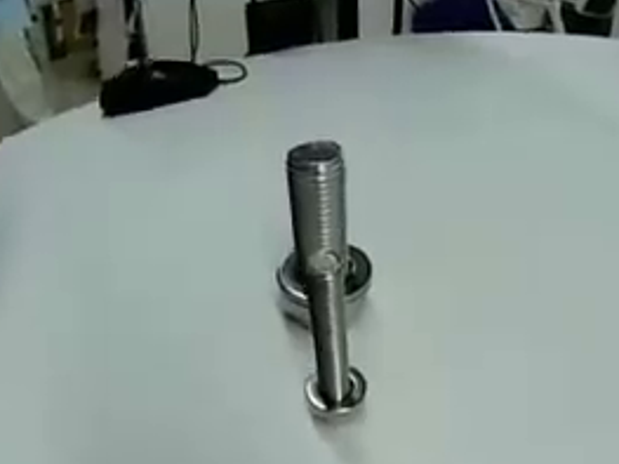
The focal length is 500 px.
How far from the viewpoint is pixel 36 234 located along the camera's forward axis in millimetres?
276

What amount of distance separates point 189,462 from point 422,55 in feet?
1.556

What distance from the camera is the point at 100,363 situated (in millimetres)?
182

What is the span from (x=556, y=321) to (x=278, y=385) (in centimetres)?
11.1

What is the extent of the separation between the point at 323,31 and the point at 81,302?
1872 millimetres

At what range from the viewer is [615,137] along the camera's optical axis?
33.1 centimetres

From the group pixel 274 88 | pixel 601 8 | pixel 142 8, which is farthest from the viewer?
pixel 601 8

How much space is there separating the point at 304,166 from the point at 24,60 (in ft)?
10.276

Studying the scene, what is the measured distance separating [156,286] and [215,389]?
0.070 metres

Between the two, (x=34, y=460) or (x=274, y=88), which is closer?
(x=34, y=460)

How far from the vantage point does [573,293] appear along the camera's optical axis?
0.190 metres

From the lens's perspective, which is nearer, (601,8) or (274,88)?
(274,88)

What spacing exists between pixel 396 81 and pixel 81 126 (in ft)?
0.946

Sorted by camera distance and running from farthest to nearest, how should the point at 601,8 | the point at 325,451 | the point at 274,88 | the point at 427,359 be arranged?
1. the point at 601,8
2. the point at 274,88
3. the point at 427,359
4. the point at 325,451

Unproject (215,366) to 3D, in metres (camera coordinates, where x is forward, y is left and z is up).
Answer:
(0.175, 0.035, -0.048)

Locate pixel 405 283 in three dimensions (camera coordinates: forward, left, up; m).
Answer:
(0.203, -0.040, -0.021)

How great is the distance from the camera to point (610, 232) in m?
0.227

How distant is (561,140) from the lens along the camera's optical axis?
0.320 m

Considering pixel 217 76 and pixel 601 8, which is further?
pixel 601 8

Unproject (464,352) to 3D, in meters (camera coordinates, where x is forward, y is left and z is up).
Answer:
(0.169, -0.056, -0.042)

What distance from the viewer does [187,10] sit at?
1.753m

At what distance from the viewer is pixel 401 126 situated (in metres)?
0.339

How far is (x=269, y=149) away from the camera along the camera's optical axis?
1.055ft
